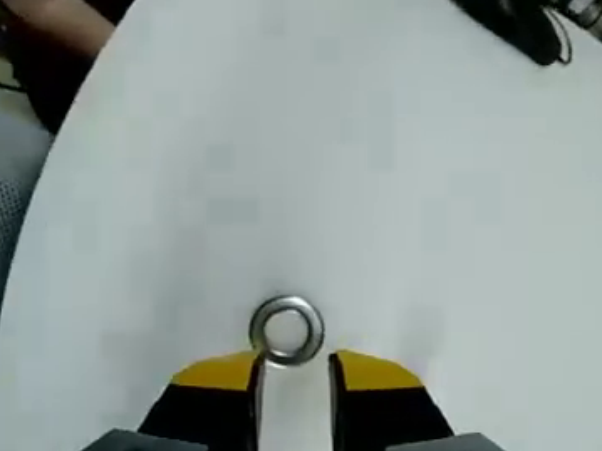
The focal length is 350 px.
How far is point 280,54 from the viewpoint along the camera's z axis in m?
0.20

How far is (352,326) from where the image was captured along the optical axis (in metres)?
0.18

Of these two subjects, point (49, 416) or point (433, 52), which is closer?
point (49, 416)

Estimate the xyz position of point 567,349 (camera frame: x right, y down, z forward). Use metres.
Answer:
(0.186, 0.090, 0.185)

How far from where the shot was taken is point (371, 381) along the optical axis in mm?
91

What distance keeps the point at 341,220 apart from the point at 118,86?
16.0 centimetres

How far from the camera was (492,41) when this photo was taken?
0.743 feet

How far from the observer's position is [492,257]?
19.2 cm

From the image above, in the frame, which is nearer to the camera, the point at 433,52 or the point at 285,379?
the point at 285,379

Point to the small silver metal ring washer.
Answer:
[287, 329]

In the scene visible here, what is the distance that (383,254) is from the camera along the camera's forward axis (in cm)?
18.6

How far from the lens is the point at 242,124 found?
0.630ft

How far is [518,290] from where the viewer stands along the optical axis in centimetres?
18.9

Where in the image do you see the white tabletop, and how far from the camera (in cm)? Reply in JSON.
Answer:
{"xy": [428, 165], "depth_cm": 19.8}

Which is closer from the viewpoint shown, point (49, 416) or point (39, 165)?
point (49, 416)

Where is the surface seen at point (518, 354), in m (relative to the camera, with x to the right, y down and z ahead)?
(0.136, 0.083, 0.182)

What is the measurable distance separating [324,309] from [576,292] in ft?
0.60

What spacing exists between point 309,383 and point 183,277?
8.4 centimetres

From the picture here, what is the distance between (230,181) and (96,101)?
0.11 meters

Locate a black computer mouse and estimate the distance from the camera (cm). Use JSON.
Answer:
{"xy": [505, 15], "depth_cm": 21.3}
